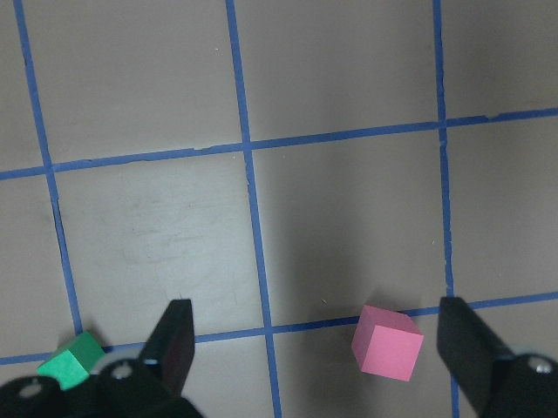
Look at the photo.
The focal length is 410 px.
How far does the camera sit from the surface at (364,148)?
19.6 inches

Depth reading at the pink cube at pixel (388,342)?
18.6 inches

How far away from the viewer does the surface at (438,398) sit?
21.7 inches

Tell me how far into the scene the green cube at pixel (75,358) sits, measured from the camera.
18.6 inches

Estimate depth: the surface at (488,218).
20.3 inches

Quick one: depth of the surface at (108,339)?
20.6 inches

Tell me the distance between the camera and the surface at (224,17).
18.5 inches

